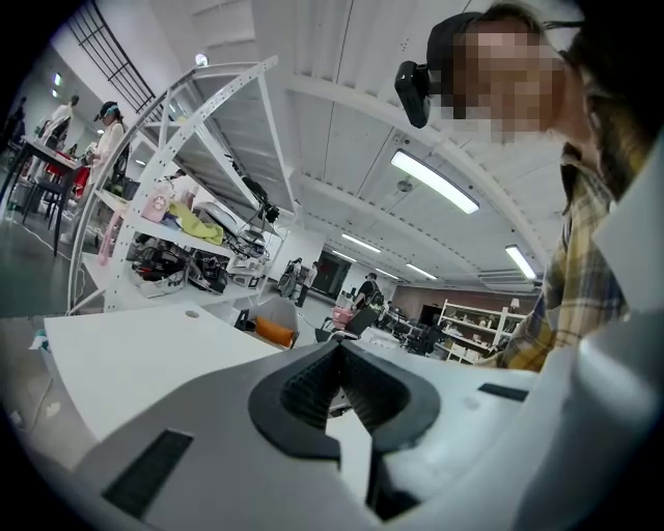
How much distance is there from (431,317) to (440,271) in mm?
1692

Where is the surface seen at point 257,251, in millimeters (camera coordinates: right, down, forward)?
(-855, -112, 1616)

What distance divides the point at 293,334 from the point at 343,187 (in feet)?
9.037

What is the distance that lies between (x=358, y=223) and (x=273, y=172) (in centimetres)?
306.4

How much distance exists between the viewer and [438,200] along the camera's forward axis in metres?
2.116

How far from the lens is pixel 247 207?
4.175 ft

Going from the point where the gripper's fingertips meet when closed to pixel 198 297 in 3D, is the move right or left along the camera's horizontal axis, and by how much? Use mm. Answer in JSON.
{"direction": "left", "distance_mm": 960}

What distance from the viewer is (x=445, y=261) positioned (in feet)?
12.840

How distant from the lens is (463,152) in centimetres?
118.6

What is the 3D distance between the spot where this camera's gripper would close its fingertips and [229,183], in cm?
114.9

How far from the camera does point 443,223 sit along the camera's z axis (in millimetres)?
2561

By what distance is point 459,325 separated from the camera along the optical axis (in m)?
3.633

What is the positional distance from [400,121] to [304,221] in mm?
4177

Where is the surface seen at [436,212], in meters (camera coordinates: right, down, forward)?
(1.757, -0.867, 2.389)

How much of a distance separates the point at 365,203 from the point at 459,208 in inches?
68.97

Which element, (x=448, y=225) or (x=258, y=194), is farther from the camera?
(x=448, y=225)

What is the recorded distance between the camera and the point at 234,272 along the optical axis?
1.741 meters

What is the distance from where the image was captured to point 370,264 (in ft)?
17.508

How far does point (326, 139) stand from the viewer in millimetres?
1894

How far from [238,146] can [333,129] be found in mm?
1248

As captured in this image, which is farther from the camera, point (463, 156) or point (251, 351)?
point (463, 156)

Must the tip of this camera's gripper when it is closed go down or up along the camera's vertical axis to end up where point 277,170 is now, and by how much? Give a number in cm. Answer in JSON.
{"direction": "up", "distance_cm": 88.9}

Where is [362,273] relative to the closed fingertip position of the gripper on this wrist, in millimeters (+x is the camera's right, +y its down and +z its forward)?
(942, 353, 5293)

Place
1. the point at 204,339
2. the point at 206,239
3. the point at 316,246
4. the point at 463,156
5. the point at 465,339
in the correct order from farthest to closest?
the point at 316,246 → the point at 465,339 → the point at 463,156 → the point at 206,239 → the point at 204,339

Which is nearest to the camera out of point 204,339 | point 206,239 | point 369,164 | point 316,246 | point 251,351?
point 204,339

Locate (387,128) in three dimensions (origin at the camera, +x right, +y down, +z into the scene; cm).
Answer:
(58.8, -151.6, 140.1)

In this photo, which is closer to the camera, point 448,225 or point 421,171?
point 421,171
